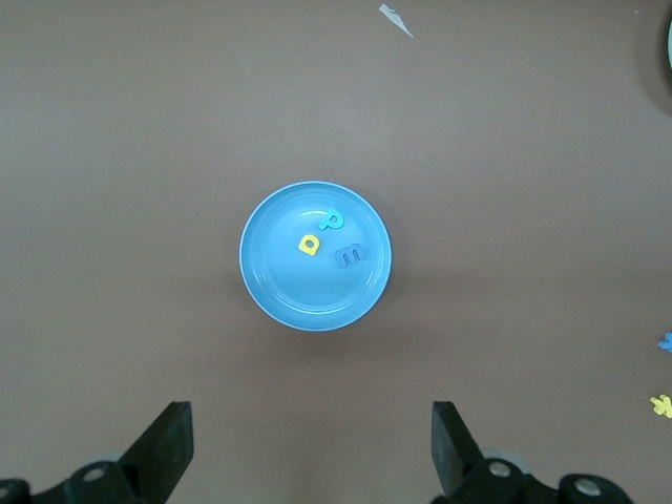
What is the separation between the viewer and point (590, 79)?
51.3 centimetres

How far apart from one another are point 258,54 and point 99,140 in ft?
0.79

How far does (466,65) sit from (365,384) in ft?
1.47

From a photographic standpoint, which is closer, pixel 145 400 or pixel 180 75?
pixel 180 75

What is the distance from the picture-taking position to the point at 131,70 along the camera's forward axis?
52.2 centimetres

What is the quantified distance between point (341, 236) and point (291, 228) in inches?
2.68

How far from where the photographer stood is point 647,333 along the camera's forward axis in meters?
0.56

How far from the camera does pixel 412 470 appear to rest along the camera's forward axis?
23.60 inches

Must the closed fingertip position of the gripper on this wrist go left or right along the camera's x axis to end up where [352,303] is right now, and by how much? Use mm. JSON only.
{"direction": "right", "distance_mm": 28}

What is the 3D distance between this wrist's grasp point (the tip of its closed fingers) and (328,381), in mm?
433

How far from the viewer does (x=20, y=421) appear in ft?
1.97

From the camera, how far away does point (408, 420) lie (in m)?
0.59

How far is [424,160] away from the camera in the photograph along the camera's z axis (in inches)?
20.94

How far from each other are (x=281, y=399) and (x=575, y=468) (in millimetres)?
444

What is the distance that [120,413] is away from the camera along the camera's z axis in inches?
23.46

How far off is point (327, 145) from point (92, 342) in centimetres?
43.5

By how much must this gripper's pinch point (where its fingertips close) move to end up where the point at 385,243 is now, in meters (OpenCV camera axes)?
(0.070, -0.080, 0.359)

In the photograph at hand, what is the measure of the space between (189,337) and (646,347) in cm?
64.2

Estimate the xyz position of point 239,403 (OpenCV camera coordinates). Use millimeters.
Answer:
(-144, 214, 589)

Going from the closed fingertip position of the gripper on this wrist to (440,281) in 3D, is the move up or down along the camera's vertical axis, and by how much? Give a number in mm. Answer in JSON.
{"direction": "up", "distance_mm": 28}

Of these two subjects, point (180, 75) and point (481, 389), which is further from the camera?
point (481, 389)

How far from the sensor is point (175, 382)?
0.59 meters

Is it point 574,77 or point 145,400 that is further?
point 145,400

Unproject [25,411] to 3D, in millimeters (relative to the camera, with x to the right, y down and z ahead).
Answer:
(-465, 229, 599)

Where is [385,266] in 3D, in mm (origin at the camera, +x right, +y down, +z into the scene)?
(61, 12, 532)
